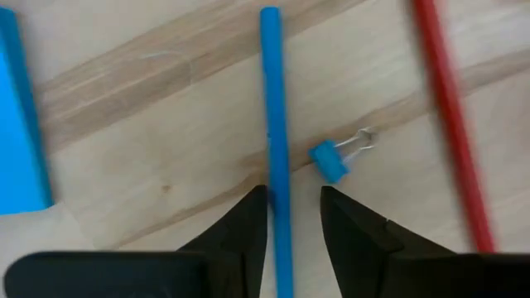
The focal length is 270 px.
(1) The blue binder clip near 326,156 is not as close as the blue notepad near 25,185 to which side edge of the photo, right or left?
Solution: left
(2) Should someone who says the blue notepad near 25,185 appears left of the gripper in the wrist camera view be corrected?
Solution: no
